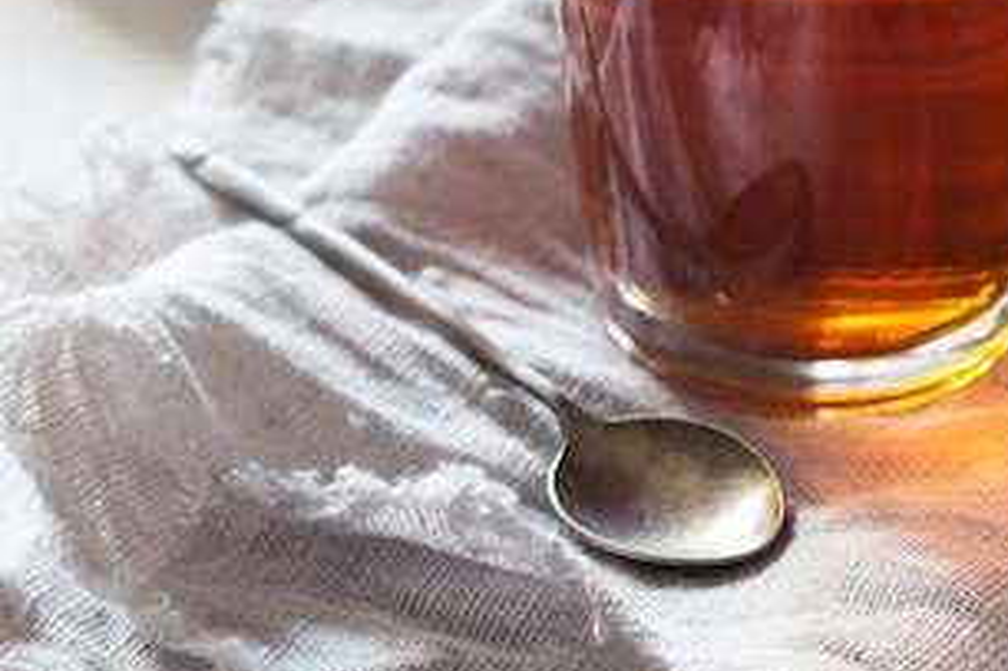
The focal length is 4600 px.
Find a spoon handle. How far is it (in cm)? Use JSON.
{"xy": [351, 259], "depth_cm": 69.9}
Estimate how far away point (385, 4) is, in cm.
79.1
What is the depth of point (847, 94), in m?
0.66
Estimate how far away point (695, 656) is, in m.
0.64
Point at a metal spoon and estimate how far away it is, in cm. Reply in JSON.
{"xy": [596, 457], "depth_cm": 67.2}
